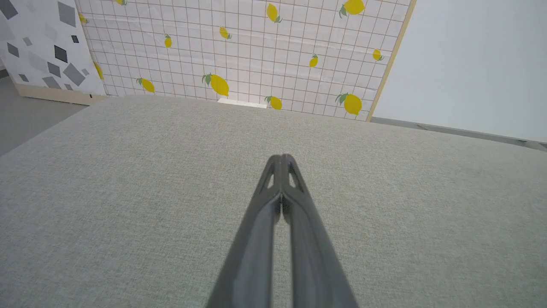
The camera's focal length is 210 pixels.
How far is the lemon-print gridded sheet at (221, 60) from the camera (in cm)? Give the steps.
Actual span ~ 128.6 cm
Edges: (94, 60), (389, 60)
Span in pixels = 389 - 94 = 295 px
Distance = focal length * actual span / span in pixels = 210 * 128.6 / 295 = 91.5 cm
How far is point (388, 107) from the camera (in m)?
1.115
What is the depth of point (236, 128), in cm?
35.7
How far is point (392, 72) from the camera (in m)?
1.003
